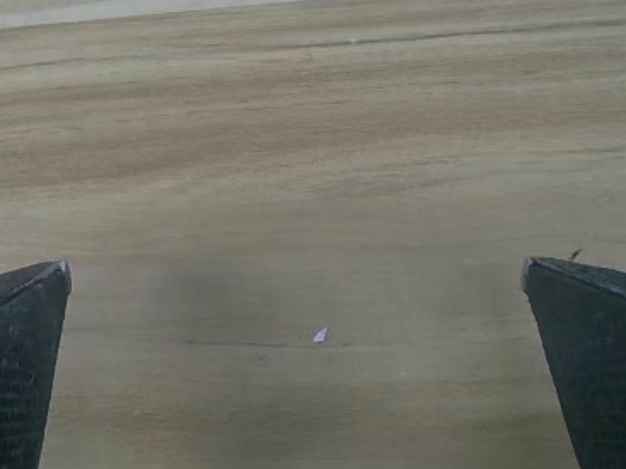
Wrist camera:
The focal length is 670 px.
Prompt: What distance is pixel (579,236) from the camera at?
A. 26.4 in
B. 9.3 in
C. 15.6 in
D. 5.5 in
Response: D

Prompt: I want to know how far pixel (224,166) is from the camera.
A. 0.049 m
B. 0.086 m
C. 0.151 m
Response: C

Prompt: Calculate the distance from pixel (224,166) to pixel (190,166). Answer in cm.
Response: 0.8 cm

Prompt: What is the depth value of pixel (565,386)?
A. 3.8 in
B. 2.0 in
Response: A

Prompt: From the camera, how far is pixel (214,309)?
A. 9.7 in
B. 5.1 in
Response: B

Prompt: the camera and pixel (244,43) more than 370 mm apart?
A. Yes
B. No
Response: B

